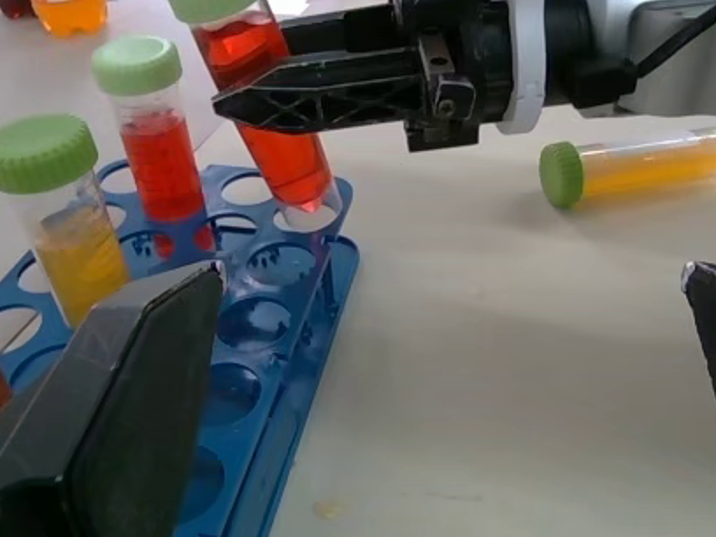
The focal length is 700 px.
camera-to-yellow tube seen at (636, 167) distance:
380 mm
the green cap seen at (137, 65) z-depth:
234 mm
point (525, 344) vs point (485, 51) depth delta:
74 mm
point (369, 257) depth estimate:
378 mm
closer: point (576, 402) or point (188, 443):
point (188, 443)
